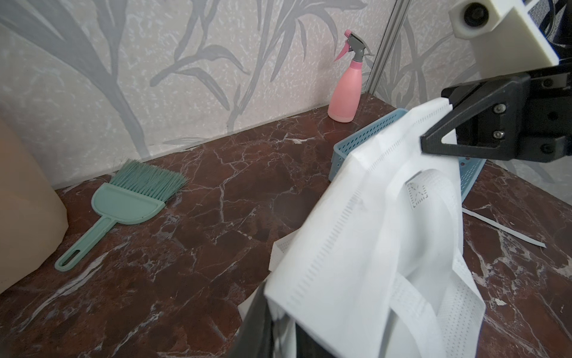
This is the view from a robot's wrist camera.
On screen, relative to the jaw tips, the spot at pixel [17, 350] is lower.
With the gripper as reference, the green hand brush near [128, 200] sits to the left.
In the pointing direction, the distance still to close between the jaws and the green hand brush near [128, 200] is 228 millimetres.
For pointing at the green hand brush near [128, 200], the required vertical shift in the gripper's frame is down.
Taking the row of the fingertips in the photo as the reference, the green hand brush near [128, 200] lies above it.
